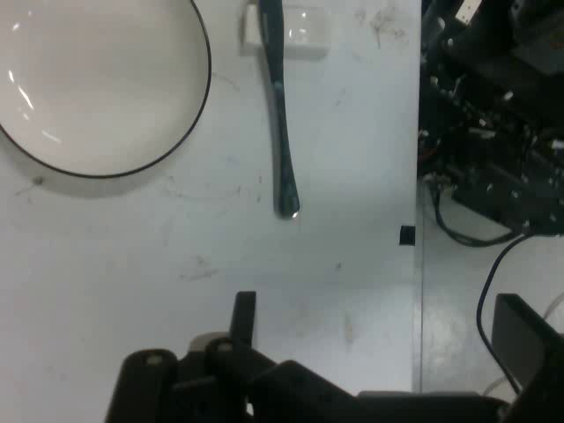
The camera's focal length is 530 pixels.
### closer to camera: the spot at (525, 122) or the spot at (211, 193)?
The spot at (211, 193)

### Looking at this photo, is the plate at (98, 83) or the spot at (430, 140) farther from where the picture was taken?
The spot at (430, 140)

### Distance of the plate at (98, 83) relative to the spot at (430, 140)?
0.57 meters

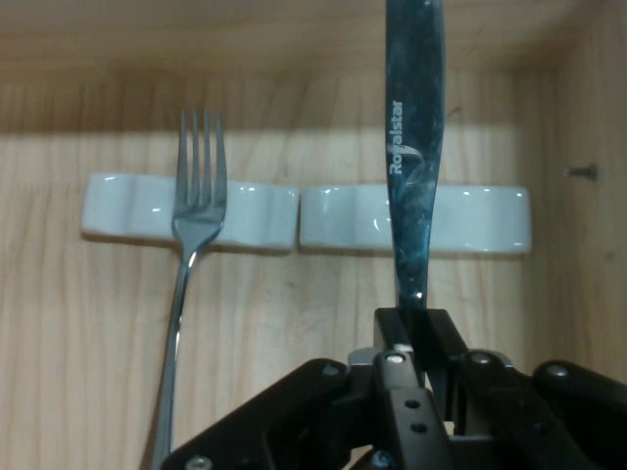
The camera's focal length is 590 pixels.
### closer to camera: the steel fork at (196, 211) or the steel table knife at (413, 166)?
The steel table knife

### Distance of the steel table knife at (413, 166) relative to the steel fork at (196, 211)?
0.15 meters

